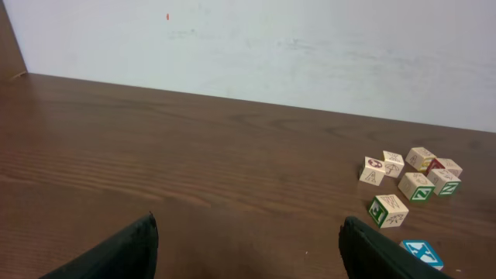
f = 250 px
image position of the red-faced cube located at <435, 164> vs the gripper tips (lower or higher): higher
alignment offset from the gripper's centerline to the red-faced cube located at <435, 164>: 310 millimeters to the right, then 147 millimeters down
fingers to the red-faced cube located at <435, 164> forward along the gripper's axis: 285 millimeters
